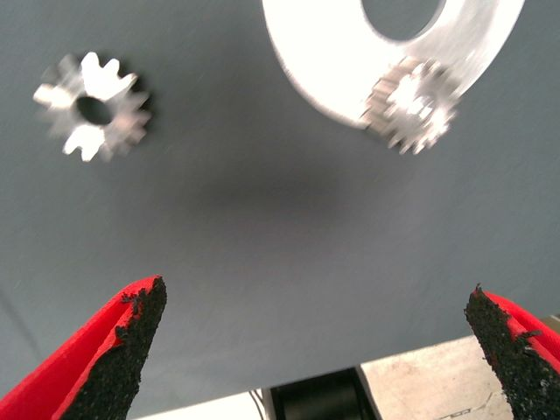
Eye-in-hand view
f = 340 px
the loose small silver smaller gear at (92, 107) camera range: 0.148 metres
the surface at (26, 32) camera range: 0.146 metres
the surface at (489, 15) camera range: 0.182 metres
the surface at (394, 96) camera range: 0.169 metres
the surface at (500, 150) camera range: 0.237 metres
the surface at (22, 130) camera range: 0.162 metres
